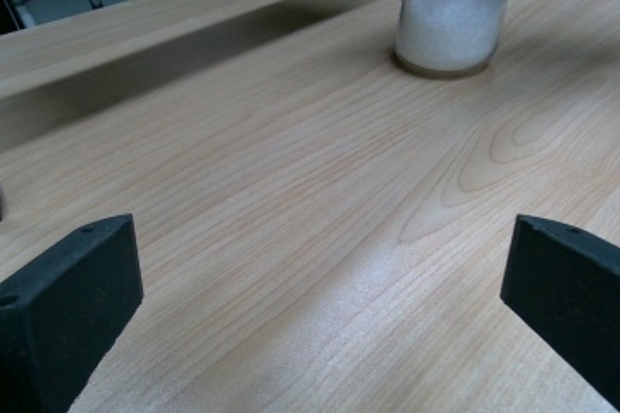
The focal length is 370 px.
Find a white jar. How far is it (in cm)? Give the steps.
Location: (448, 33)
Opposite edges: (396, 38), (498, 38)
Span in the image = 498 - 396 = 102 px
True span ~ 5.1 cm
Depth = focal length * true span / span in the image = 370 * 5.1 / 102 = 18.5 cm
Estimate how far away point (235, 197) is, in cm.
14.3
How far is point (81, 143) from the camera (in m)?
0.176
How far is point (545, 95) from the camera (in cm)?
18.5
